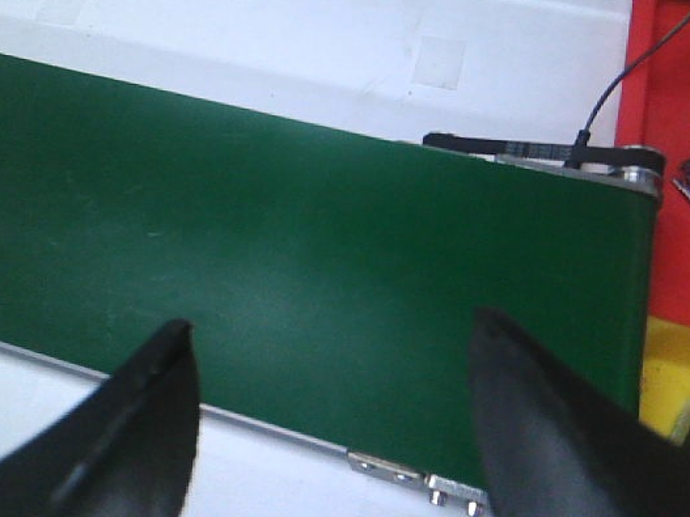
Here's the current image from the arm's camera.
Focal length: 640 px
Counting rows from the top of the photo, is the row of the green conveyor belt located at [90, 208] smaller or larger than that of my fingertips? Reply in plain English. The row number is smaller for the green conveyor belt located at [90, 208].
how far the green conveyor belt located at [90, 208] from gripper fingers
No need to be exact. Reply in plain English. 0.24 m in a straight line.
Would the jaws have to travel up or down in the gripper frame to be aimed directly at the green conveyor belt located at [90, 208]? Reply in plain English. Move the gripper down.
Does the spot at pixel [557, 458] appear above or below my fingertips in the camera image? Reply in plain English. In the camera image, the spot at pixel [557, 458] is below the fingertips.
